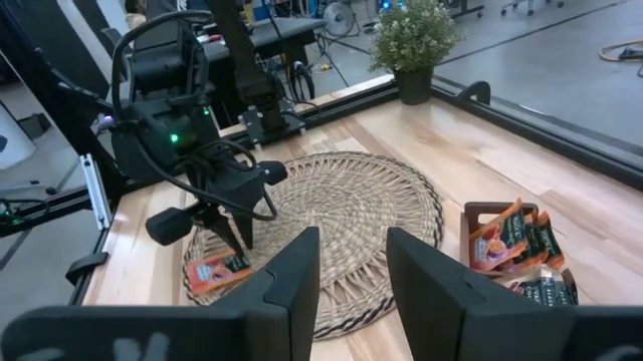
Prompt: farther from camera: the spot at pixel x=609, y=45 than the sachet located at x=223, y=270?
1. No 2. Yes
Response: 2.

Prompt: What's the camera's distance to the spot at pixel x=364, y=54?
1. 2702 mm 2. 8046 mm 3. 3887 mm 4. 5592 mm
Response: 3.

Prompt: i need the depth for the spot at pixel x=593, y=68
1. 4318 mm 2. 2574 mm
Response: 2.

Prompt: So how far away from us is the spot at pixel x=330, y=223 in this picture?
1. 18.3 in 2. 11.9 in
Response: 1.

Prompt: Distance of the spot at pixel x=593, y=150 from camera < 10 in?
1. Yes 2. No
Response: 2.

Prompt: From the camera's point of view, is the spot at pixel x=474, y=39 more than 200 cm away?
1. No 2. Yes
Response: 2.

